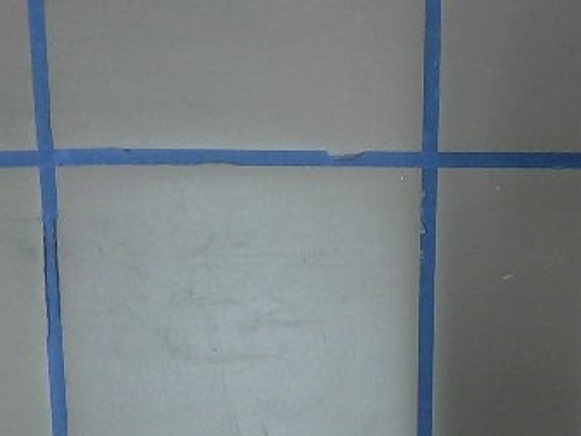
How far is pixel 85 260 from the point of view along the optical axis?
0.531m

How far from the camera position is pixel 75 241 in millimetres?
530

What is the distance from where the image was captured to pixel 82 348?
21.11 inches

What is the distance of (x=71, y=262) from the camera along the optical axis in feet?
1.745

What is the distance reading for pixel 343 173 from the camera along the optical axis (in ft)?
1.655

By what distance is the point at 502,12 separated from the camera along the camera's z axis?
48.3cm

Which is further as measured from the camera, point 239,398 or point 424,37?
point 239,398

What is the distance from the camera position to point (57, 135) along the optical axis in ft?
1.723

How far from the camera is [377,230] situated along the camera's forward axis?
50.5 cm

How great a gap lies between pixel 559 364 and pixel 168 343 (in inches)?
9.89

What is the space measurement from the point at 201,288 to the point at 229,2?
17.5cm

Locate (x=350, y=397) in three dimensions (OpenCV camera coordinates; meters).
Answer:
(0.038, 0.116, 0.517)

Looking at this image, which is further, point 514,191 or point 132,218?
point 132,218

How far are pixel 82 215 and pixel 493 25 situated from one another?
27.9 centimetres

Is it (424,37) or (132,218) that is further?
(132,218)

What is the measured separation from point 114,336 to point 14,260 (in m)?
0.078

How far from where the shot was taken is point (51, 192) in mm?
529

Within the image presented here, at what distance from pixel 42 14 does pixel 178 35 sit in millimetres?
83

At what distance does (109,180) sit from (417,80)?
20.0cm

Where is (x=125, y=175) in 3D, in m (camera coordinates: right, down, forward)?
(-0.101, -0.026, 0.522)

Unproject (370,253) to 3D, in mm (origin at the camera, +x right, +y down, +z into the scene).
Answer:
(50, 22, 507)
